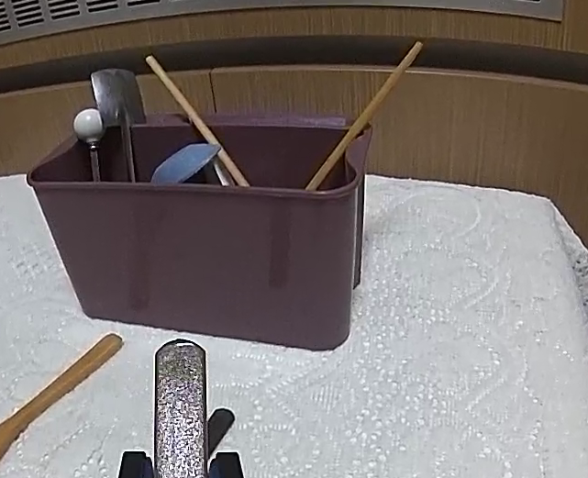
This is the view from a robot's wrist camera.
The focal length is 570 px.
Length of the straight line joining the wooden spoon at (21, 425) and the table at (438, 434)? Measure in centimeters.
The distance is about 22.8 centimeters.
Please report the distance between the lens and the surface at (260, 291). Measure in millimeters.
Close to 306 millimeters.
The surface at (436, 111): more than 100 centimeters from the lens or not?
no
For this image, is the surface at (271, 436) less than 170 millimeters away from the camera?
no
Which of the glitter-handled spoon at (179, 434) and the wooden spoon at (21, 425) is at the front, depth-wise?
The glitter-handled spoon, by the look of it.
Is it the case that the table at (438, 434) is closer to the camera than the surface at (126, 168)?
yes
